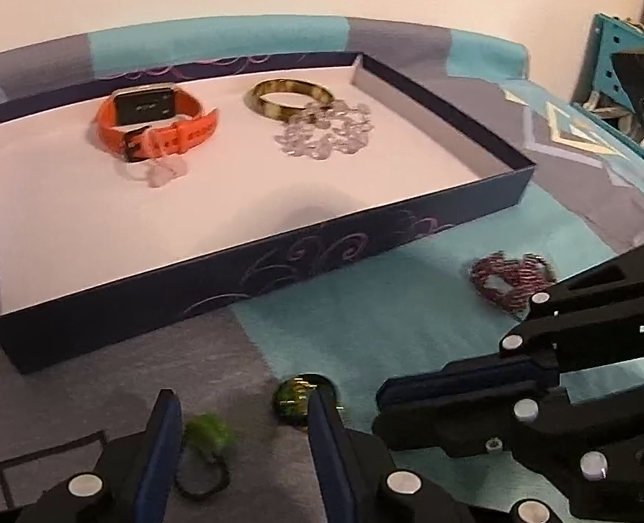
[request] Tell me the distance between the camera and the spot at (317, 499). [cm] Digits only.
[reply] 12
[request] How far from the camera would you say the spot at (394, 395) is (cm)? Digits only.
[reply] 14
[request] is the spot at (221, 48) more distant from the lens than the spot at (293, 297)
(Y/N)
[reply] Y
